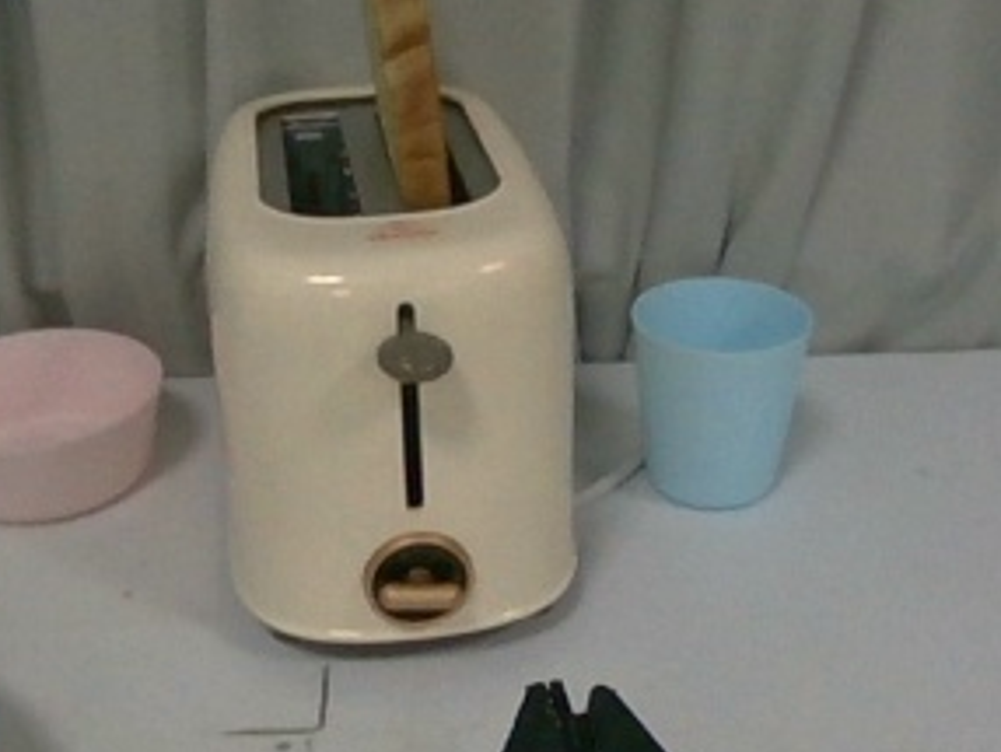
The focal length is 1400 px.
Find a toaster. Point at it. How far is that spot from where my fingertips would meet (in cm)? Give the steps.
Where the fingertips would meet: at (510, 711), depth: about 10.0 cm
Toaster: at (393, 344), depth: about 44.2 cm
Ahead = object depth - fingertip depth = 44.2 - 10.0 = 34.2 cm
Right of the fingertips: about -1.0 cm
Down from the fingertips: about -4.0 cm
Total distance = sqrt(ahead^2 + right^2 + down^2) = sqrt(34.2^2 + (-1.0)^2 + (-4.0)^2) = 34.4 cm
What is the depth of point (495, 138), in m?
0.561
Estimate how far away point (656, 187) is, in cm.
67.2
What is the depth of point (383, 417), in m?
0.468
